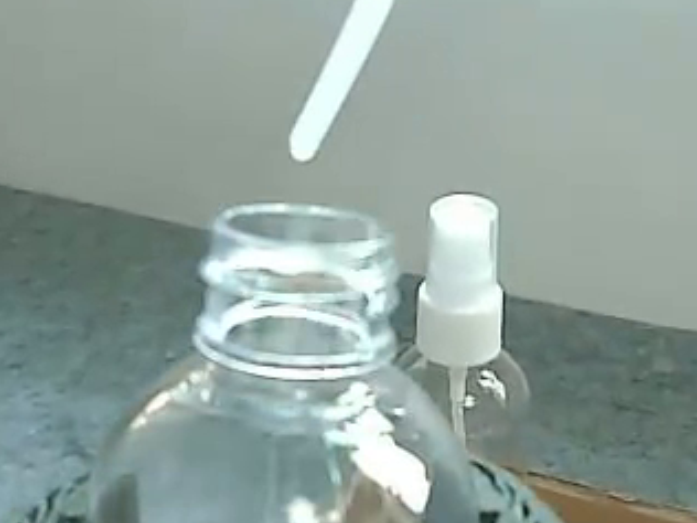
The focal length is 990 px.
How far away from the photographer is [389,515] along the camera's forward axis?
103mm

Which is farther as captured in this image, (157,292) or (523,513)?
(157,292)

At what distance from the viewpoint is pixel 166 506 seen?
0.338ft

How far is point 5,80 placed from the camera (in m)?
0.605

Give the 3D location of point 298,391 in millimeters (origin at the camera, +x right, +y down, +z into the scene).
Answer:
(-5, 14, 104)

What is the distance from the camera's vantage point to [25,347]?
0.465 metres

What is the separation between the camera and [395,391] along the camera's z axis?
10.8 centimetres

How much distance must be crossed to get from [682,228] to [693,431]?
0.096 metres

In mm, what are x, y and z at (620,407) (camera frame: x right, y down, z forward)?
(113, 60, 414)

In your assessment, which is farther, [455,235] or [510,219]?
[510,219]

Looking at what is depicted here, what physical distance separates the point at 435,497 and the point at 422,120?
0.391 meters

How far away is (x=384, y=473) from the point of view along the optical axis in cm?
10.3

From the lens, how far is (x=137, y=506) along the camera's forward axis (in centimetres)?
10.3

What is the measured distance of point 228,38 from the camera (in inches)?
20.37

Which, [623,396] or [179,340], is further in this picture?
[179,340]

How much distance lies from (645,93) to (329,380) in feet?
1.181

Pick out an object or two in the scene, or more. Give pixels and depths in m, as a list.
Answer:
- finished bottle (466,314): 0.255 m
- uncapped bottle (285,424): 0.104 m
